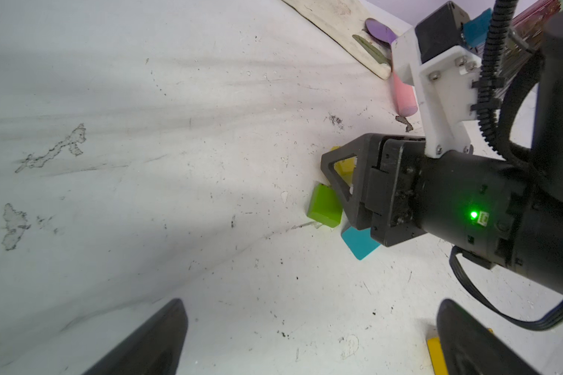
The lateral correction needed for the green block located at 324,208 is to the right.
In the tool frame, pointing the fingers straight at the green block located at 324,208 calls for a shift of 1.2 cm right and 4.5 cm down.
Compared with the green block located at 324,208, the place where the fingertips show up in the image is lower.
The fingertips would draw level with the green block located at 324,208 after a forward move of 13.3 cm.
